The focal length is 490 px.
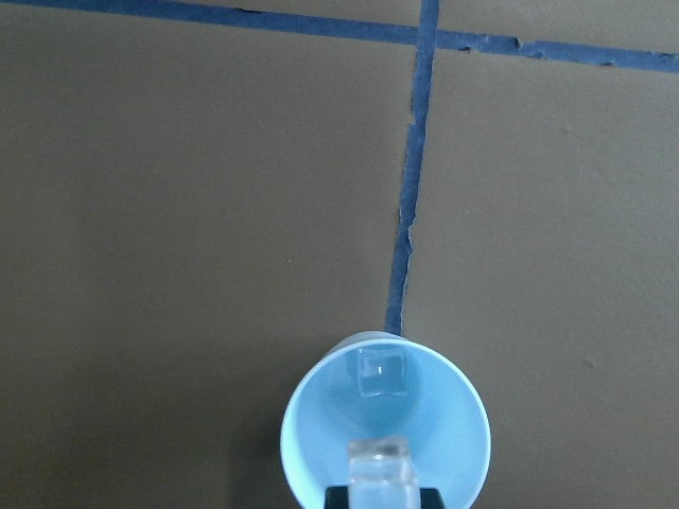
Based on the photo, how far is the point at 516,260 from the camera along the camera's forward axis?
0.861ft

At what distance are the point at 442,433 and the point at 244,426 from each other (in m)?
0.106

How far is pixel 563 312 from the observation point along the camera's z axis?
0.861ft

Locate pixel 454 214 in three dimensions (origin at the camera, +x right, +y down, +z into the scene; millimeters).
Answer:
(61, -20, 262)

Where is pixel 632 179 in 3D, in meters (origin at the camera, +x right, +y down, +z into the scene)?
(0.156, -0.039, 0.262)

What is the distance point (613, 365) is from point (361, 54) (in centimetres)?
21.4

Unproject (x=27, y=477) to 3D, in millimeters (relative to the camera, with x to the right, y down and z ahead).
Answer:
(-169, 122, 263)

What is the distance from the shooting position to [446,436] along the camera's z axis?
218 mm

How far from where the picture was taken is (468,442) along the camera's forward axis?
0.196 m

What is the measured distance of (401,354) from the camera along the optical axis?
0.842 feet

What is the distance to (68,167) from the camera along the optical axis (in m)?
0.263

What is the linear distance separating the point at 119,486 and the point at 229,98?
0.712 ft

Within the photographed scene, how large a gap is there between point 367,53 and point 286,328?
15.3 centimetres

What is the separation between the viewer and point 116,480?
26.3 cm

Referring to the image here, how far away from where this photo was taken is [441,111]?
0.262 m

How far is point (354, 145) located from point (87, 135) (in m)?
0.144

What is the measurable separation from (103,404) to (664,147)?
0.331m

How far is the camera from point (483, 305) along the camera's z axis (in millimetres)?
263
